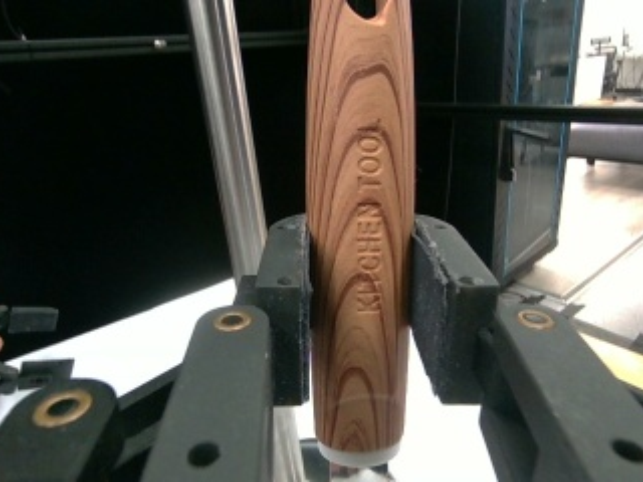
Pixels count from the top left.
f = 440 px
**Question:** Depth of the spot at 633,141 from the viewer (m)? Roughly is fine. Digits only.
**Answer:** 2.66

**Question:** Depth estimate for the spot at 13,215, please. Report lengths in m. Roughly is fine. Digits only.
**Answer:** 1.02

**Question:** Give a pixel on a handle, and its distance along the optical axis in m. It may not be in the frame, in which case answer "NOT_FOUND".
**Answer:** 360,201, 0.09 m

